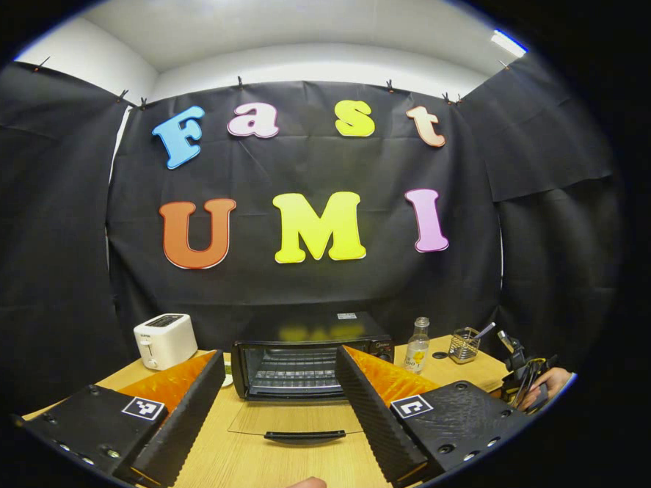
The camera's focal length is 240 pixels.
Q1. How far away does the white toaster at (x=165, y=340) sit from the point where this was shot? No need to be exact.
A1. Roughly 19 inches.

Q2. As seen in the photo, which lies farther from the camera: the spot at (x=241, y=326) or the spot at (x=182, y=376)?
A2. The spot at (x=241, y=326), it's more distant.

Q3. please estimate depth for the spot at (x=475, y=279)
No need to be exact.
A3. Close to 36 inches.

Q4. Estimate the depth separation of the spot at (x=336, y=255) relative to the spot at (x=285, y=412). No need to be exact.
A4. Something like 19 inches.

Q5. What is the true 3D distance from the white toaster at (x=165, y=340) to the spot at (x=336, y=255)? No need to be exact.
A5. I'd say 26 inches.

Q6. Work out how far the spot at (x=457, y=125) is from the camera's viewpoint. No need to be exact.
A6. Close to 38 inches.

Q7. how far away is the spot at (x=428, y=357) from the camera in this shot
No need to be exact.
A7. 25 inches from the camera.

